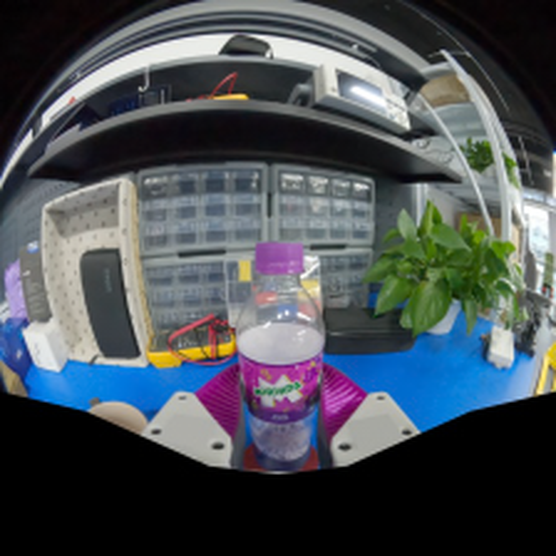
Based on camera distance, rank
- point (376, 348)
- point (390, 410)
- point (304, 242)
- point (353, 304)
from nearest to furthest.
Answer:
point (390, 410) → point (376, 348) → point (304, 242) → point (353, 304)

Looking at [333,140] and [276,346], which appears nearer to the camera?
[276,346]

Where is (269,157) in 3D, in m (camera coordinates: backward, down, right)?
(-0.562, -0.346, -0.027)

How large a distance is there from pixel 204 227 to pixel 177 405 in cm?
37.7

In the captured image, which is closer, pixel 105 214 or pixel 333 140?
pixel 105 214

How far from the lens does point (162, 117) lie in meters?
0.225

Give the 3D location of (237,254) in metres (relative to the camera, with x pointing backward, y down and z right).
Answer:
(-0.440, -0.047, -0.086)

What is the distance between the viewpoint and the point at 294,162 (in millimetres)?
586

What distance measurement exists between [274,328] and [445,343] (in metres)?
0.514

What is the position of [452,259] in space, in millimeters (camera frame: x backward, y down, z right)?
(-352, -38, 376)

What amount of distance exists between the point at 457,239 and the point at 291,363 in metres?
0.404

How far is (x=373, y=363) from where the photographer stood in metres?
0.370

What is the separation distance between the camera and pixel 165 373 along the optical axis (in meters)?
0.333

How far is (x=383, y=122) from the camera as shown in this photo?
30.1 centimetres

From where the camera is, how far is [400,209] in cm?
74.5

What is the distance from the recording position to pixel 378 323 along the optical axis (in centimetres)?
39.4

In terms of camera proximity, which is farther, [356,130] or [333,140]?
[333,140]

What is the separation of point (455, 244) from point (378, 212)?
1.489 feet

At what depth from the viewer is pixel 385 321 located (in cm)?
40.0

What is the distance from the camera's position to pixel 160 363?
33.9cm

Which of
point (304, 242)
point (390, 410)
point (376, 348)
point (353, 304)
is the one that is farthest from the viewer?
point (353, 304)

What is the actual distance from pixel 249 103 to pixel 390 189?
0.667 m

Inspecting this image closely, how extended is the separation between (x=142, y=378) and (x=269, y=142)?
564 millimetres
